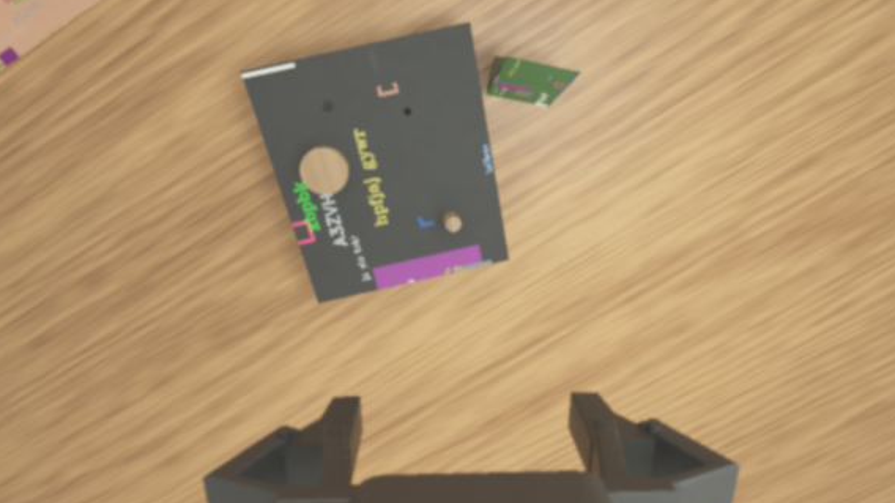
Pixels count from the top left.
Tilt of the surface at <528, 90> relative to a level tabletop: 63°
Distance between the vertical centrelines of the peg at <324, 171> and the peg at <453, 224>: 0.085 m
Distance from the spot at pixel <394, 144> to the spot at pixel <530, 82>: 0.090 m
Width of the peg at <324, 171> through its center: 0.028 m
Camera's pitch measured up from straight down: 21°
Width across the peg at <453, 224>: 0.010 m
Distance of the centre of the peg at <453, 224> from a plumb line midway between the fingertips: 0.023 m
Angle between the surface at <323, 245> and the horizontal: 0°
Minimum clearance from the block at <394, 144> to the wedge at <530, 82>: 0.006 m
